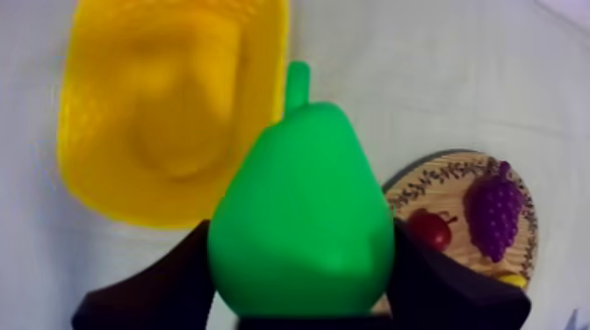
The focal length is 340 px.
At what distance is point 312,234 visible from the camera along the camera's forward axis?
102mm

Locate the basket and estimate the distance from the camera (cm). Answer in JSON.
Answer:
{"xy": [167, 115], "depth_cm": 35.0}

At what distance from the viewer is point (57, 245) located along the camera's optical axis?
0.343 m

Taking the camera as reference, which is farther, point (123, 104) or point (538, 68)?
point (538, 68)

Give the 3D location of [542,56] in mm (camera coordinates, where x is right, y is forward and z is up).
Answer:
(395, 413, 177)

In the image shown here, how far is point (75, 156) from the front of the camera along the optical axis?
0.813ft

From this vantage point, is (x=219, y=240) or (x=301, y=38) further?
(x=301, y=38)

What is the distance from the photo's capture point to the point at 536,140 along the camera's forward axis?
41.9 cm

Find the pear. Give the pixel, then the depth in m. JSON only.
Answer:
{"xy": [303, 219], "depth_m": 0.104}

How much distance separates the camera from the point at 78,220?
1.134ft

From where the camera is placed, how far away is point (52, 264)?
34.3 cm

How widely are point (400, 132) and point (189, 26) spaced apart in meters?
0.272

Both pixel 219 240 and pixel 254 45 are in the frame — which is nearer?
pixel 219 240

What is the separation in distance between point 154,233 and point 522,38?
22.76 inches

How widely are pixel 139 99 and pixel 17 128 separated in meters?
0.183

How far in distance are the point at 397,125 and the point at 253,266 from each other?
326mm

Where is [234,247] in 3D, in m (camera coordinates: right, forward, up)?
(-0.019, 0.105, -0.026)

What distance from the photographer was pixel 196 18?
13.26 inches

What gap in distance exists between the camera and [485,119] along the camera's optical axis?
1.322 feet
